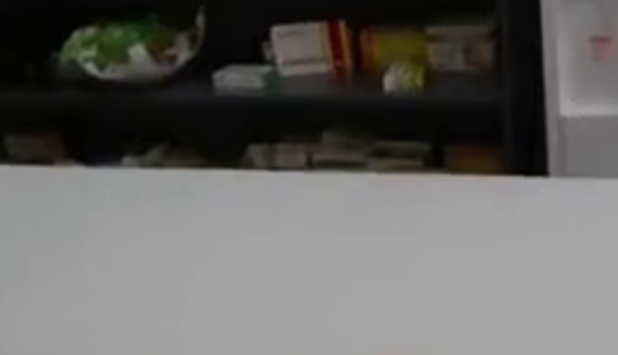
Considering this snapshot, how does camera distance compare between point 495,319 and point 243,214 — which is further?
point 243,214

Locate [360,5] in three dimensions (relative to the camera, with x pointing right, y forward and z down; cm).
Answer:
(12.6, 181.2, -39.2)

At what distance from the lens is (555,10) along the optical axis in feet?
4.273

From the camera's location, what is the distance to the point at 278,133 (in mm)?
2082

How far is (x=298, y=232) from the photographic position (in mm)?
454

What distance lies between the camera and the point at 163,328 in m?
0.393

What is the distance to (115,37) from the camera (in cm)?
188.8

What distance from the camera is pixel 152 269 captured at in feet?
1.480

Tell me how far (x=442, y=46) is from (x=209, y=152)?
2.685 ft

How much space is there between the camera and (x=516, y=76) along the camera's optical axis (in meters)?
1.528

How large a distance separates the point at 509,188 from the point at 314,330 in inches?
6.25

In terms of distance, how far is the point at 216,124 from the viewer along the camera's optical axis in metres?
2.164

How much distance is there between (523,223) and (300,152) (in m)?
1.594

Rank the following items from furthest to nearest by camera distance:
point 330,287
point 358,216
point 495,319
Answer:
point 358,216
point 330,287
point 495,319

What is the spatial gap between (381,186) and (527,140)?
1.220 metres

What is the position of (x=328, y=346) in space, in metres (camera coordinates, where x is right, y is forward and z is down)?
(0.009, 0.351, 0.079)

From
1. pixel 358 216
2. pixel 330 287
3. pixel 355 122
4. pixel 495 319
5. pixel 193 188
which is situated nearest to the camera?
pixel 495 319

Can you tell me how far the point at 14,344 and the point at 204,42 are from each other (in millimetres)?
1674

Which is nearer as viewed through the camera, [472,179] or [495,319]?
[495,319]

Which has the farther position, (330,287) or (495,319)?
(330,287)

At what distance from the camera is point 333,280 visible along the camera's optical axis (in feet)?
1.314

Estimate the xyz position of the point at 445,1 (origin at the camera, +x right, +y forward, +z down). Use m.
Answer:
(0.307, 1.716, -0.391)

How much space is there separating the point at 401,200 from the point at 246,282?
0.359 feet
